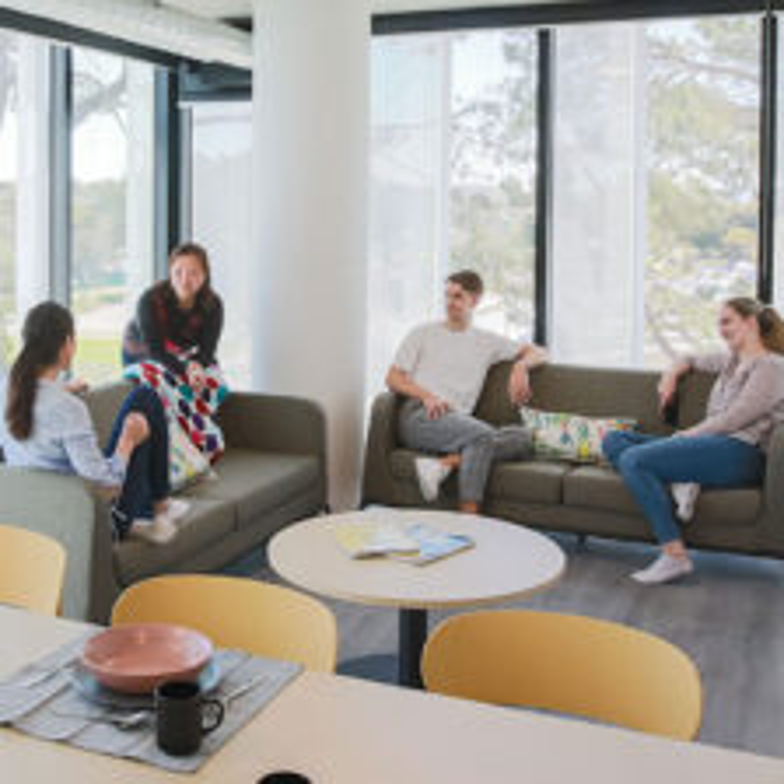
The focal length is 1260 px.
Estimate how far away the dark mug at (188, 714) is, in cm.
177.4
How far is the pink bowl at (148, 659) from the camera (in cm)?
210.4
